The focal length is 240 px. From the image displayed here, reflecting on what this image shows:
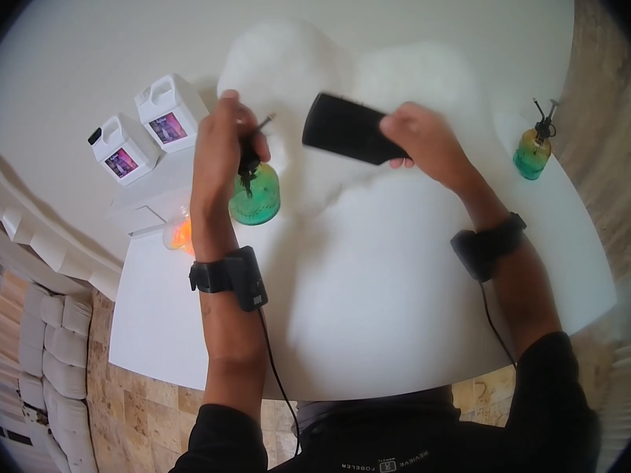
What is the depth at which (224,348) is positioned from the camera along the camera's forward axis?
0.258m

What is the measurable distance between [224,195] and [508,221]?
335 millimetres

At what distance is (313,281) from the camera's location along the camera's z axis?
0.374 m

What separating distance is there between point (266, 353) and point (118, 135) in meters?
0.528

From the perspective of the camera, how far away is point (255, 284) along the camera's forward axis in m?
0.248

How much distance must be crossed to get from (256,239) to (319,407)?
1.300 feet

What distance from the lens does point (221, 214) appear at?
248mm

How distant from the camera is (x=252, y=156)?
27.4 centimetres

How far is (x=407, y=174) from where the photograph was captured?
1.397ft

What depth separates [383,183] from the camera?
434mm

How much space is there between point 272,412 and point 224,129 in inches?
43.84

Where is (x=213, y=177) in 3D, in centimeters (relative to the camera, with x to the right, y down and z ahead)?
(-10.0, -5.8, 21.8)

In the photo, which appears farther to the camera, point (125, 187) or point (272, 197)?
point (125, 187)

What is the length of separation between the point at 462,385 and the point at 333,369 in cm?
89.1

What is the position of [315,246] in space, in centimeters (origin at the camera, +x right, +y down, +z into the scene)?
(0.1, 1.6, 40.4)

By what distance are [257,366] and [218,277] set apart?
12.3cm

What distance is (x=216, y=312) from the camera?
10.03 inches

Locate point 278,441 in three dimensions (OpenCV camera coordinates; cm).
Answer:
(-17.1, 92.9, 79.5)

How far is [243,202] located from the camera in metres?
0.306
